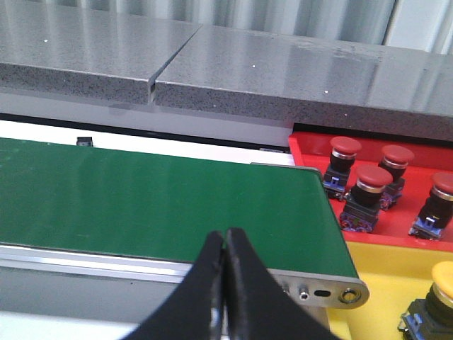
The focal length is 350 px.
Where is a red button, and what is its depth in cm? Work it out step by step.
Position in the image: (347, 145)
Opposite edges: (331, 141), (360, 149)
Apparent size = √((360 − 331)² + (149 − 141)²) = 30 px
Actual size ≈ 3.5 cm
Distance = focal length × actual size ÷ apparent size = 350 × 3.5 ÷ 30 = 40.8 cm
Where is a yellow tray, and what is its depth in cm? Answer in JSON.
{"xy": [395, 273], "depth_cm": 34.5}
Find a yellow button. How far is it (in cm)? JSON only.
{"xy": [442, 270], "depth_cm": 25.2}
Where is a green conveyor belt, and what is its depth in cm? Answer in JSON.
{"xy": [92, 200], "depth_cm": 29.6}
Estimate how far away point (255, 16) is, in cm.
101.3
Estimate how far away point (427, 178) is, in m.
0.529
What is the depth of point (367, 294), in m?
0.249
